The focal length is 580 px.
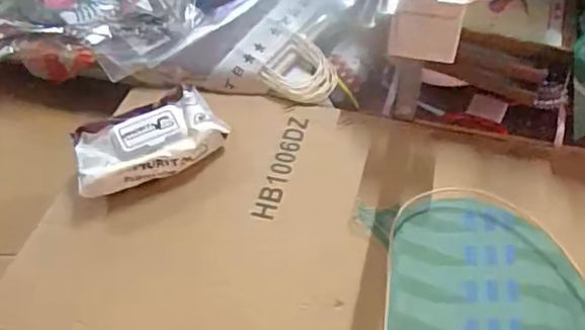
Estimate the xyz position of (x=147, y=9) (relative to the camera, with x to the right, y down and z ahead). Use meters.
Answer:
(-0.262, -0.280, 1.041)

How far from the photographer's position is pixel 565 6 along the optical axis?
0.789 metres

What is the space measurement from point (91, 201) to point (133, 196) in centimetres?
5.8

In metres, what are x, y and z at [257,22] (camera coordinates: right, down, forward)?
(-0.058, -0.234, 0.953)

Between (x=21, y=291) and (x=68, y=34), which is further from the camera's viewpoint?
(x=68, y=34)

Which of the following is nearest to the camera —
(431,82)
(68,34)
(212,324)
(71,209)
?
(212,324)

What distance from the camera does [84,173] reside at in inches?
30.34

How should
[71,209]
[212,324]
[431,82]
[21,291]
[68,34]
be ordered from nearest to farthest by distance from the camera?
[212,324] < [21,291] < [71,209] < [431,82] < [68,34]

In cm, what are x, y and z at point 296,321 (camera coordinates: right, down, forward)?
(0.4, 17.5, 64.5)

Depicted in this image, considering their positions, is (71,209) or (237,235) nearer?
(237,235)

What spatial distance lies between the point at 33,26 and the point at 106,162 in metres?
0.399

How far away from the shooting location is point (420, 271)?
0.678 metres

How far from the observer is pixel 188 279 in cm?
69.3

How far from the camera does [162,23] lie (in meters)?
1.029

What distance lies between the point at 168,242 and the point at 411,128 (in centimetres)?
38.6

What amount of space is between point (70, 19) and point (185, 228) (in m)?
0.505

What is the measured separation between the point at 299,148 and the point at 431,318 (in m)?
0.311

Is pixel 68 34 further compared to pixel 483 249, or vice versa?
pixel 68 34

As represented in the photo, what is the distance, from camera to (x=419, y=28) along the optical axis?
2.398 feet

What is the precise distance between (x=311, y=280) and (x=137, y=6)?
0.640m

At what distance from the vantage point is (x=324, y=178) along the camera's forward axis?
0.788 meters

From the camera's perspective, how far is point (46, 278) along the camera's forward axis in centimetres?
73.1

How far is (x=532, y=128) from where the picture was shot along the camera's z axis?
875 millimetres
